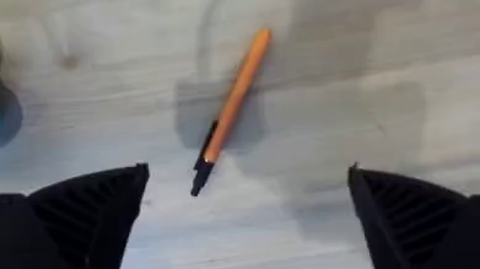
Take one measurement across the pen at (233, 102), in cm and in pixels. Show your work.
Actual span ≈ 14.5 cm
Edges: (190, 195), (267, 30)
Span in the image = √((267 − 190)² + (195 − 30)²) = 182 px
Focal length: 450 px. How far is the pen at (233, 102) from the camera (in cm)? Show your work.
Depth = focal length × actual span / span in the image = 450 × 14.5 / 182 = 35.9 cm
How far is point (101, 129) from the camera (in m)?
0.365
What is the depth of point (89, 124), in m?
0.365
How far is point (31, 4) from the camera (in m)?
0.344
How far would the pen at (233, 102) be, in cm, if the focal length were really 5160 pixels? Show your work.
Depth = focal length × actual span / span in the image = 5160 × 14.5 / 182 = 411.1 cm
